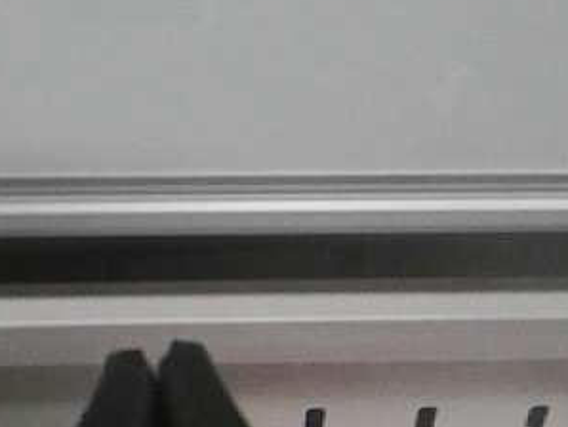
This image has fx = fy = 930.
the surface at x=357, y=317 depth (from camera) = 331 mm
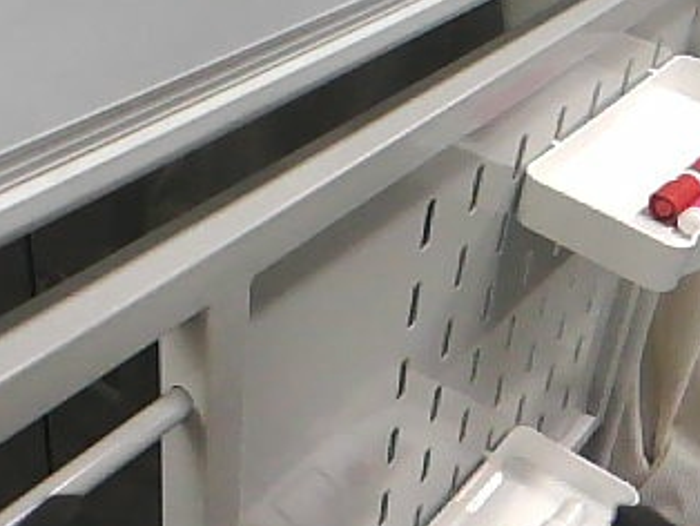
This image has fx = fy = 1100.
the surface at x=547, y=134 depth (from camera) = 533 mm
